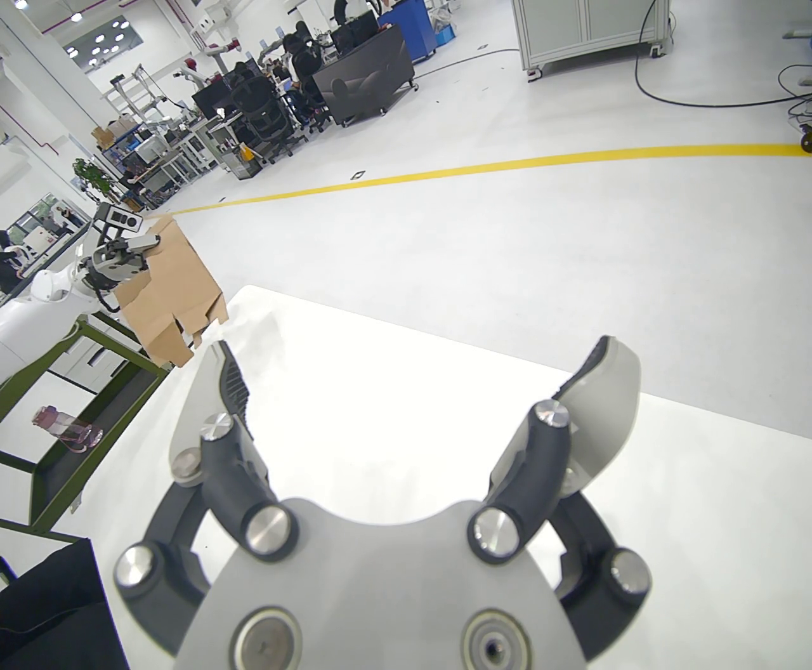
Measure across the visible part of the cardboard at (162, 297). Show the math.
Actual span ~ 15.9 cm
Endpoints: (127, 321), (206, 268)
Span in pixels = sqrt((206 - 127)**2 + (321 - 268)**2) = 95 px
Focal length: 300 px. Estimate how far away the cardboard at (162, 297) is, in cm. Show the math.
Depth = focal length * actual span / span in pixels = 300 * 15.9 / 95 = 50.2 cm
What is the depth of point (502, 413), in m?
0.337
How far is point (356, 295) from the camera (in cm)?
157.5
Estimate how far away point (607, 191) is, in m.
1.317
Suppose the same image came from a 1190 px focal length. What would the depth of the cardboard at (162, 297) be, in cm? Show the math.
Depth = focal length * actual span / span in pixels = 1190 * 15.9 / 95 = 199.2 cm
